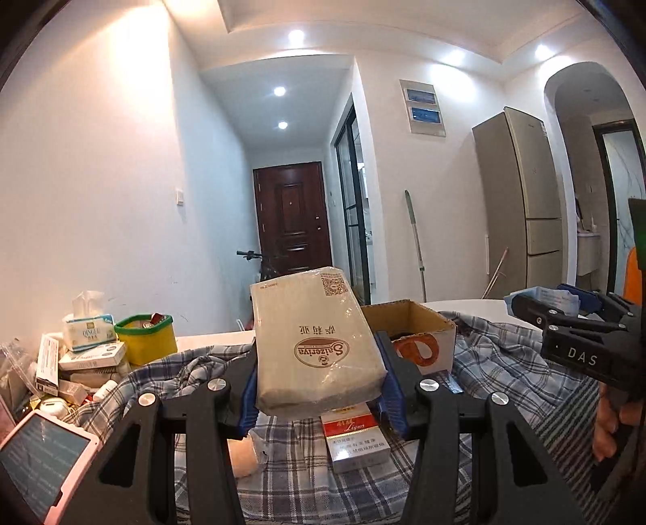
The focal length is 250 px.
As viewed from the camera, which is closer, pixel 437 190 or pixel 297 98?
pixel 437 190

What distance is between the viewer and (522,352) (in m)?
0.287

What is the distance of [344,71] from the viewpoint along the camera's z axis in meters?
1.653

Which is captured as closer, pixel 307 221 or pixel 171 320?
pixel 171 320

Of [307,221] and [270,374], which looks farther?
[307,221]

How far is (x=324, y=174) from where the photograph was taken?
402.2 centimetres

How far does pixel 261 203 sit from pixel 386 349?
427.2 cm

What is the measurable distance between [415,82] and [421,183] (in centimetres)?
90.4

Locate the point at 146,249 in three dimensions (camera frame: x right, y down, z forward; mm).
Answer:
(-767, -102, 878)

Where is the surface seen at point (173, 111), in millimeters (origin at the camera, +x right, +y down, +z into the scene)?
(-881, -952, 1033)

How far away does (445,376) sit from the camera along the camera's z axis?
9.87 inches

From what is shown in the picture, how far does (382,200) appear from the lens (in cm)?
158.9

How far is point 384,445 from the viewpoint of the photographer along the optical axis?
0.187m

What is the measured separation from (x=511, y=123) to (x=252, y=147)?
363.7 cm

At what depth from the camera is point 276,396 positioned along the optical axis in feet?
0.262

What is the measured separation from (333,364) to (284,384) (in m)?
0.020

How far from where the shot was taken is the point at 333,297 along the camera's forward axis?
4.69 inches
